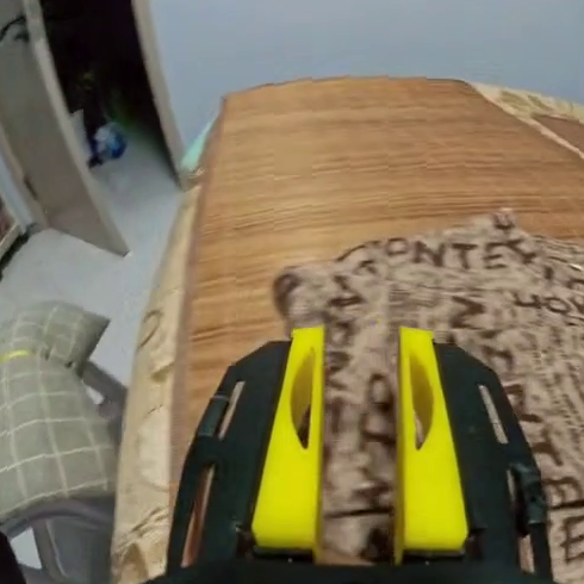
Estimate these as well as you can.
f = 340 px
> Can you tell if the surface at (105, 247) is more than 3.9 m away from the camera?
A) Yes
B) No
B) No
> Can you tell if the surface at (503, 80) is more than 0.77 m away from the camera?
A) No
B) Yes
B) Yes
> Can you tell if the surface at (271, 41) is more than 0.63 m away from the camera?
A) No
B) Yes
B) Yes
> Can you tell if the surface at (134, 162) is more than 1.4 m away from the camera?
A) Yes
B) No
A) Yes
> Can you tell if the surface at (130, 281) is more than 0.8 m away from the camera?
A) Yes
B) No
A) Yes
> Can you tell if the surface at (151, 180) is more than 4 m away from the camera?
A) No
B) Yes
A) No
